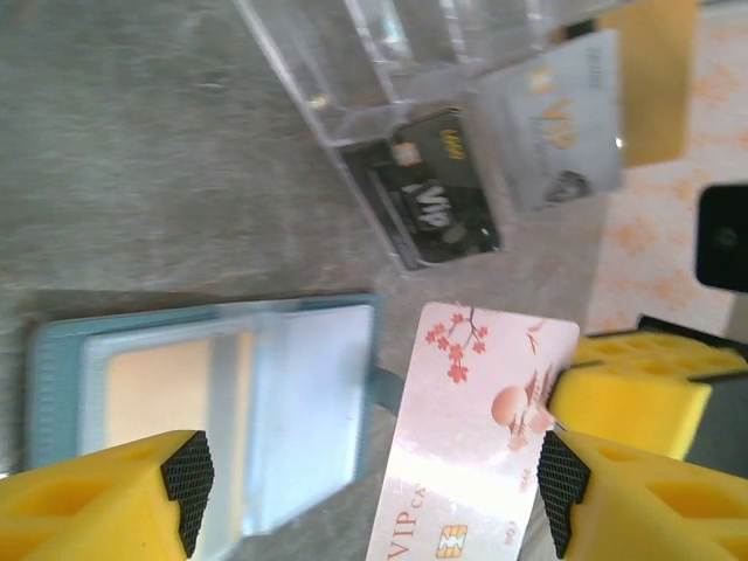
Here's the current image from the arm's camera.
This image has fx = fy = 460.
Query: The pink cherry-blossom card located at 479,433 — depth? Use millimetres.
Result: Roughly 137 millimetres
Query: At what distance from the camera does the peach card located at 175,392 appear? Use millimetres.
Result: Roughly 148 millimetres
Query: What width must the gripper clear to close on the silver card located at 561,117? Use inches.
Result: Roughly 2.2 inches
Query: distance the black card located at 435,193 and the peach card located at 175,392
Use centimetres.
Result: Roughly 14.0 centimetres
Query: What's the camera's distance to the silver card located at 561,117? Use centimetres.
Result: Roughly 20.9 centimetres
